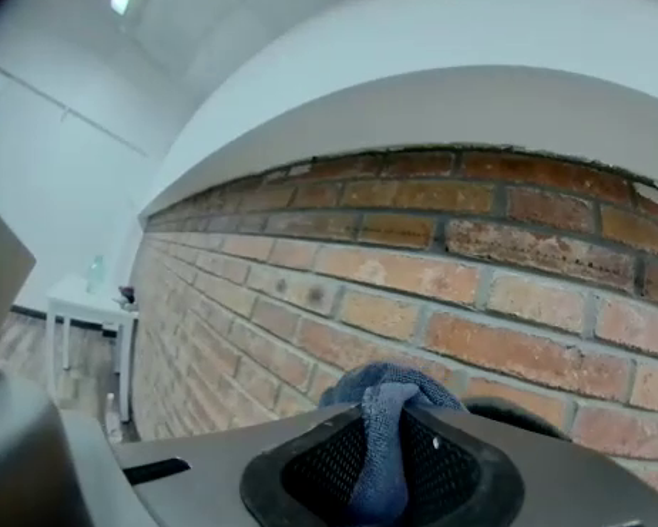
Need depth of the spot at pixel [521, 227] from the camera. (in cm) Looking through the camera, the spot at pixel [521, 227] is about 18.2 centimeters away.
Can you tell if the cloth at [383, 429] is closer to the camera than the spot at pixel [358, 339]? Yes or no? Yes
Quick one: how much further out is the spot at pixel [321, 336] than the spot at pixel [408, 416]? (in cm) The spot at pixel [321, 336] is farther from the camera than the spot at pixel [408, 416] by 22.3 centimeters.
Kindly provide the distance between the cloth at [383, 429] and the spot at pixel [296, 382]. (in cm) The spot at pixel [296, 382] lies at a distance from the cloth at [383, 429] of about 25.2 centimeters.
